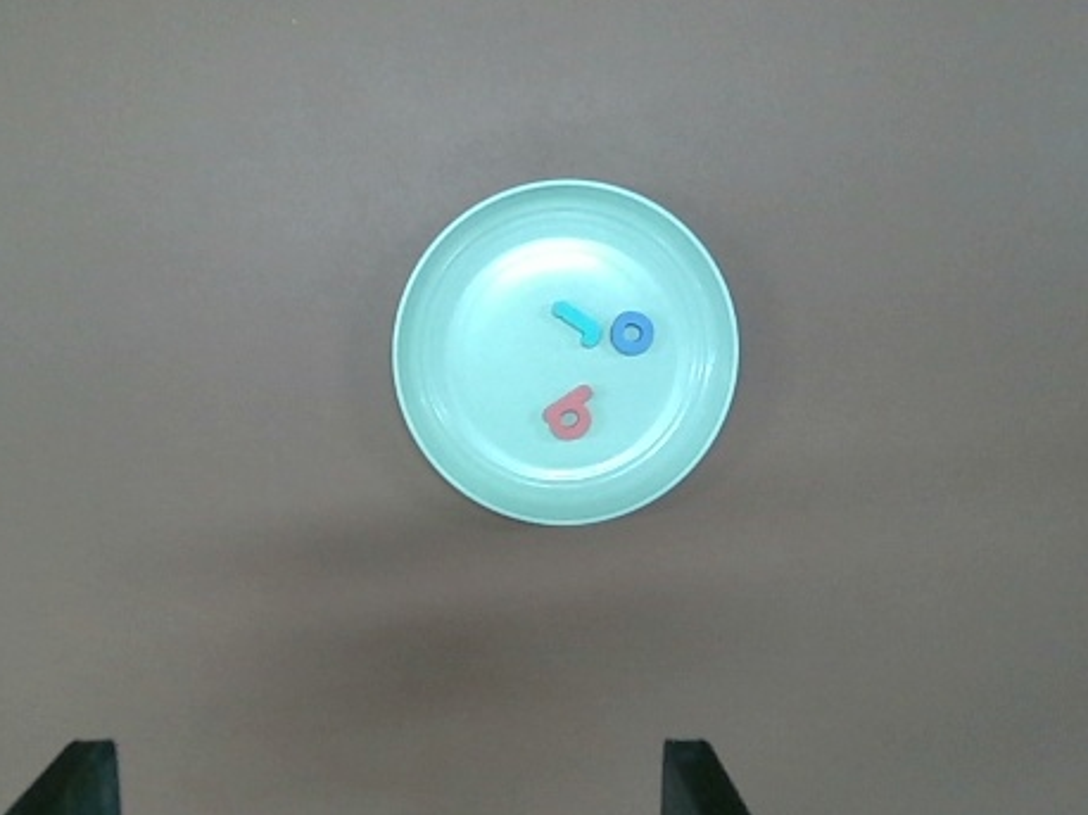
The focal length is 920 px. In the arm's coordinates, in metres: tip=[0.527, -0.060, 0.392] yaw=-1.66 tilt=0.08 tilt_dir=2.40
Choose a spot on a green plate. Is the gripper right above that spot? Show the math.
Green plate: pixel (483, 426)
Spot straight below the gripper: (464, 421)
Offset right in the image ≈ 0.010 m
Offset up in the image ≈ -0.004 m
Image right, in the arm's axes = (cos(yaw), sin(yaw)) = (cos(-1.66), sin(-1.66)) = (-0.089, -0.996)
Image up, in the arm's axes = (-sin(yaw), cos(yaw)) = (0.996, -0.089)
Move = offset right * image right + offset up * image up = 0.010 * (-0.089, -0.996) + (-0.004) * (0.996, -0.089) = (-0.005, -0.010) m
New position = tip + move = (0.527, -0.060) + (-0.005, -0.010) = (0.522, -0.070) m
Distance to move = sqrt((-0.005)^2 + (-0.010)^2) = 0.011 m
Lined up (within 0.02 m)? 0.011 < 0.02, so yes
